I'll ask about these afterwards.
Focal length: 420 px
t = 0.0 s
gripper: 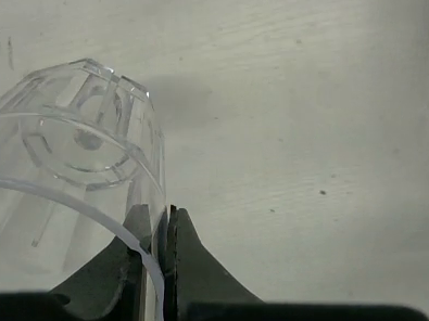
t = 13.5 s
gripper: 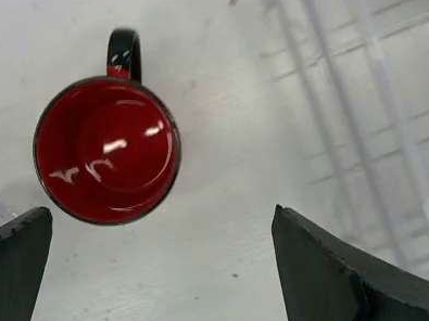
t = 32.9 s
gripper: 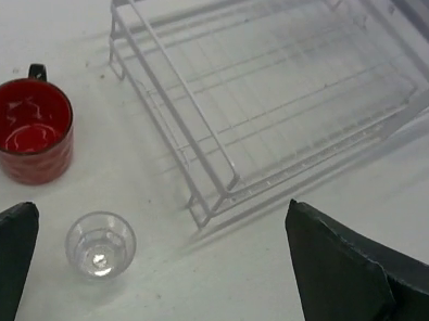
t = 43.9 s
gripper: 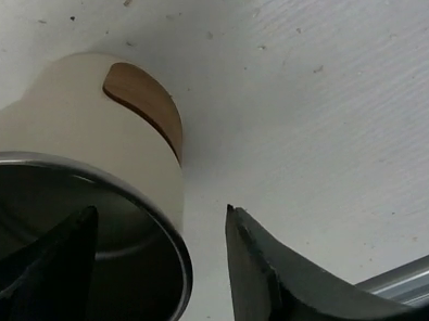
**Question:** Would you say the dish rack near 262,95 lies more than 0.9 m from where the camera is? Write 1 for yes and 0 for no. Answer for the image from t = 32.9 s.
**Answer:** 0

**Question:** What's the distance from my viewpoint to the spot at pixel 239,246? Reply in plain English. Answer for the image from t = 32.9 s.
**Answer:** The z-distance from the camera to the spot at pixel 239,246 is 0.485 m.

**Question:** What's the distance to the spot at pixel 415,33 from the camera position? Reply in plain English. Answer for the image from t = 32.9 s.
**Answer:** Seen from the camera, the spot at pixel 415,33 lies at a depth of 0.740 m.

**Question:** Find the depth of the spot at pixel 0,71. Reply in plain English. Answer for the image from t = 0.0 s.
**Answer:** The depth of the spot at pixel 0,71 is 0.266 m.

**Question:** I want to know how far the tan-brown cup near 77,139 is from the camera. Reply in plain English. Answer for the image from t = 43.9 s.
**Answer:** Measured from the camera, the tan-brown cup near 77,139 is 0.104 m away.

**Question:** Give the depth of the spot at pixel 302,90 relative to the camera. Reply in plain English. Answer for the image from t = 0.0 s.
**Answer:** The camera is separated from the spot at pixel 302,90 by 0.280 m.

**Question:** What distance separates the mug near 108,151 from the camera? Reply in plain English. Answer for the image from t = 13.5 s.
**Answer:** The distance between the lens and the mug near 108,151 is 0.323 m.

